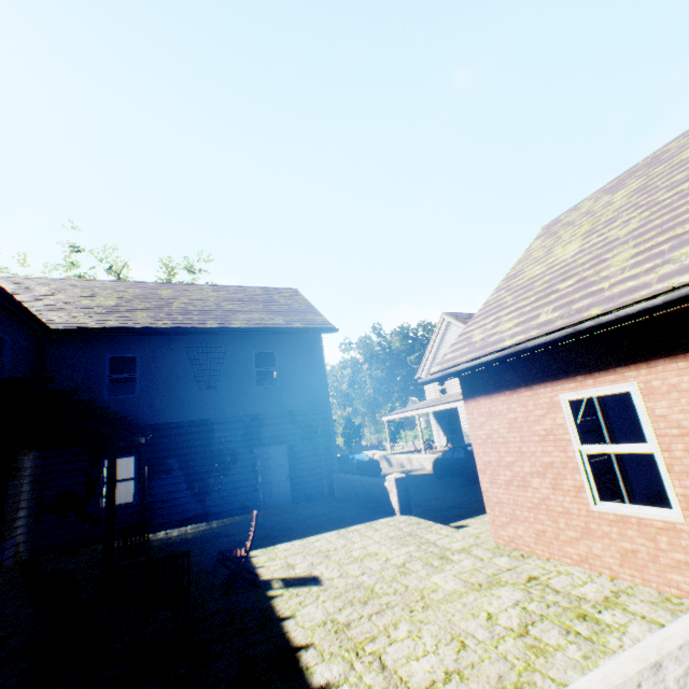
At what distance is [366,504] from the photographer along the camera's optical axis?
36.5ft

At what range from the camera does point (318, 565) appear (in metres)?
6.36

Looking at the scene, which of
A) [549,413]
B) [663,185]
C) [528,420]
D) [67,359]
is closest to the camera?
[549,413]

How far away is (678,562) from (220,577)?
270 inches

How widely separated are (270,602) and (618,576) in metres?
4.77

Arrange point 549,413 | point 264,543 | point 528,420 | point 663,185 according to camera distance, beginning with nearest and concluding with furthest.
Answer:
point 549,413 < point 528,420 < point 663,185 < point 264,543

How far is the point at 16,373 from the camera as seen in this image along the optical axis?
32.8 feet

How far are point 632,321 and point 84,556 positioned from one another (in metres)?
13.3

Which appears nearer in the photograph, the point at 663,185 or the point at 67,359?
the point at 663,185

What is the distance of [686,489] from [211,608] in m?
6.41

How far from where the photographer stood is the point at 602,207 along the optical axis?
7863 millimetres

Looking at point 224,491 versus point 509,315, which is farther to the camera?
point 224,491

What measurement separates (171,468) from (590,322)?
12.7 meters

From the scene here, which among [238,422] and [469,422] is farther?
[238,422]

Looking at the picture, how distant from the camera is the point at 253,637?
4.23 m

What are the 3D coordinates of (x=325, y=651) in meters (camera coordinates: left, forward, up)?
(0.21, 3.77, -3.36)

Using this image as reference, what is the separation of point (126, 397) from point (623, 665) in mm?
13634

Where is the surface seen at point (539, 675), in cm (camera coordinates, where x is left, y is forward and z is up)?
(-171, 302, -290)

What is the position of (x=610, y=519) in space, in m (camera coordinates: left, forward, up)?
(-3.50, 4.53, -2.30)

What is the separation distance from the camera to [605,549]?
181 inches

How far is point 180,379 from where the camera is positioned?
12820mm

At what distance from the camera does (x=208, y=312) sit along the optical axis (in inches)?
594

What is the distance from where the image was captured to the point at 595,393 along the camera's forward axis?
4664 mm
